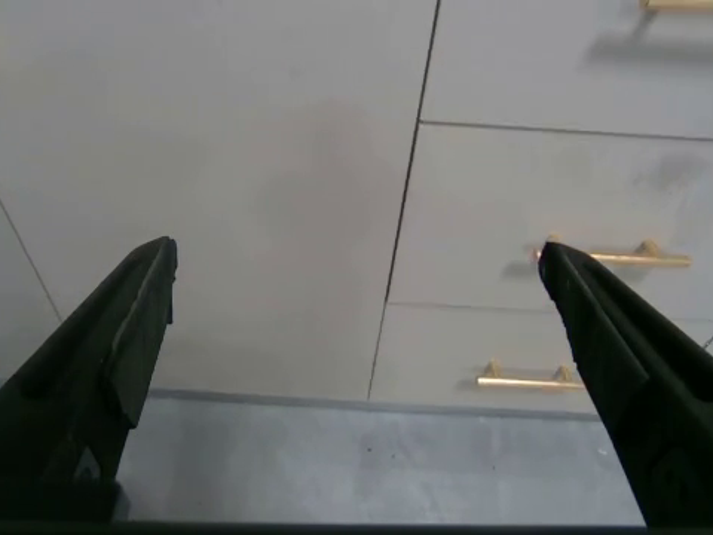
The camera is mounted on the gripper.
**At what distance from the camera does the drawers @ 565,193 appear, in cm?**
Its depth is about 46 cm.

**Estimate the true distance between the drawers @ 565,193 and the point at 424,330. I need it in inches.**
Roughly 9 in.

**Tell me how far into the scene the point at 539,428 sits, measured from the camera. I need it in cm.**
It's 76 cm away.

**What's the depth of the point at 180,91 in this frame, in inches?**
I'd estimate 15 in.

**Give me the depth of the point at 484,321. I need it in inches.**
Maybe 23 in.

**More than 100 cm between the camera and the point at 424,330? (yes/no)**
No

